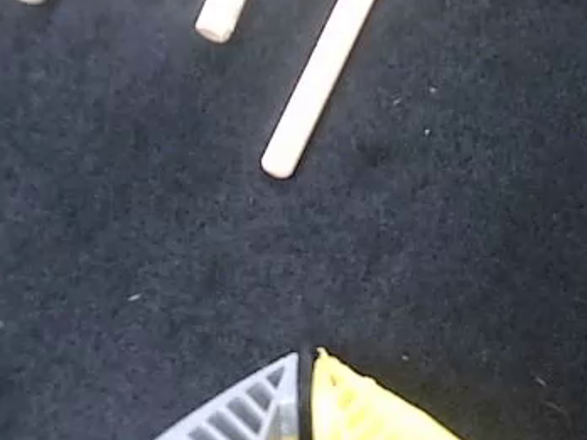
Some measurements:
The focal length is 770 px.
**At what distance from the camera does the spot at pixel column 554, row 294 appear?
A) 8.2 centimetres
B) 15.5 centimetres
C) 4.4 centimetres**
B

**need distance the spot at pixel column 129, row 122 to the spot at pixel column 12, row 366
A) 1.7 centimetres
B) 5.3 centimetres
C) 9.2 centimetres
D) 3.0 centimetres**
B

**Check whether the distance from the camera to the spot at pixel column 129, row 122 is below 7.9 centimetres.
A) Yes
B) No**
B

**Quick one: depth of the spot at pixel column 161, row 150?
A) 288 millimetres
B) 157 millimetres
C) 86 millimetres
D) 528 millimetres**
B

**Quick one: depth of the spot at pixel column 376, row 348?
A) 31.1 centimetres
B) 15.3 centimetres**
B

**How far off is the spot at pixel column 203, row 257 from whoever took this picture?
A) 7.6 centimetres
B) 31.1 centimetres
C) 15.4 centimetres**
C

